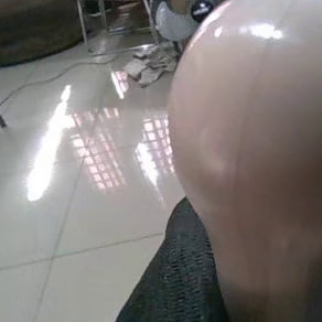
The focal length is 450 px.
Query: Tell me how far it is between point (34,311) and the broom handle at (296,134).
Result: 1.126 m
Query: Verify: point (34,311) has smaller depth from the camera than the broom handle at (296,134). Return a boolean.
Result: false
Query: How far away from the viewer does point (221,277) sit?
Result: 0.061 m
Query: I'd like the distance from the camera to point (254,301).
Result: 0.058 m
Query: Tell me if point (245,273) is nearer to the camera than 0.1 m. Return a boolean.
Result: true
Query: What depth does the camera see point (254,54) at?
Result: 0.055 m
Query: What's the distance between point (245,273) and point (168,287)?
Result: 0.012 m
